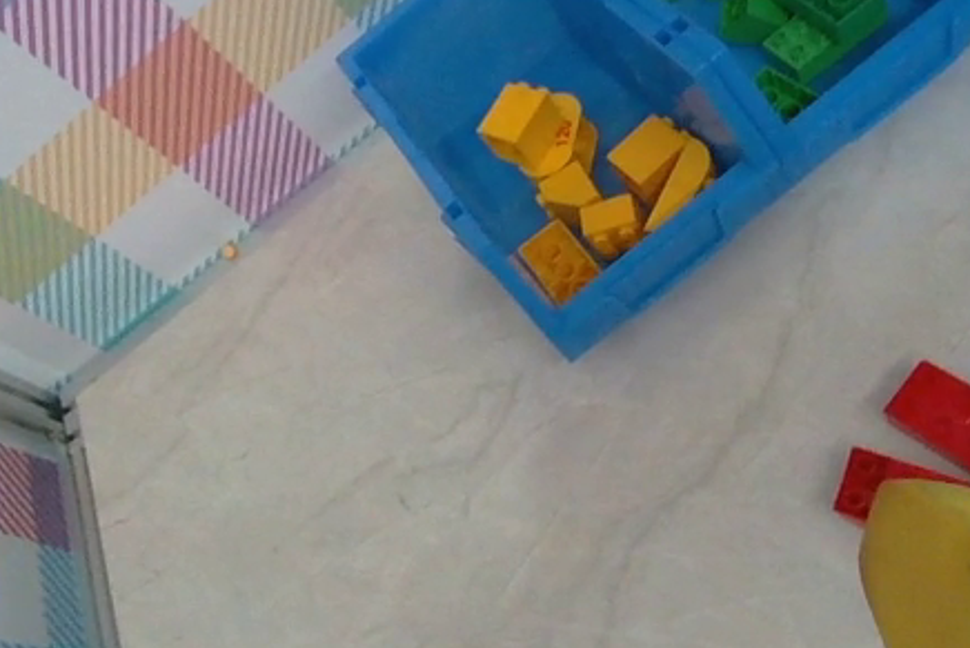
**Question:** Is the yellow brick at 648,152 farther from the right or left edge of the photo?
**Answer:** Left

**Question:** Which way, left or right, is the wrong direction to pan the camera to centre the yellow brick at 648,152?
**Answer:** Left

